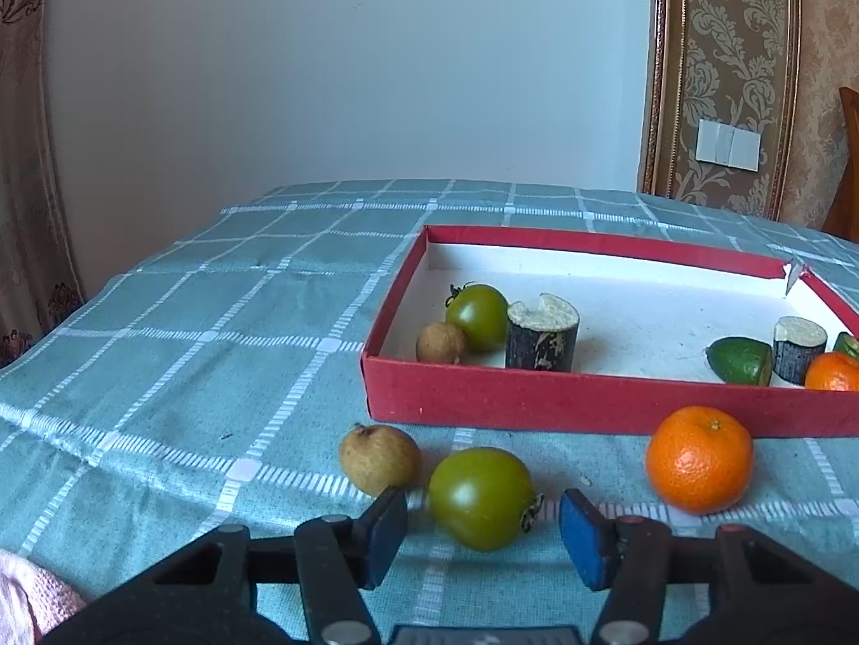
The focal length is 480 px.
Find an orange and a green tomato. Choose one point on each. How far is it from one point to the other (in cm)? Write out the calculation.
Orange: pixel (699, 460), depth ≈ 15.4 cm
Green tomato: pixel (484, 500), depth ≈ 14.0 cm
Gap in the image plane ≈ 7.6 cm
Depth gap = 15.4 − 14.0 = 1.4 cm
Straight-line distance = √(gap in the image plane² + depth gap²) = √(7.6² + 1.4²) = 7.7 cm
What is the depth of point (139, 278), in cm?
35.2
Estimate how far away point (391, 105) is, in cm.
73.6
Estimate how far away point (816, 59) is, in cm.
74.1
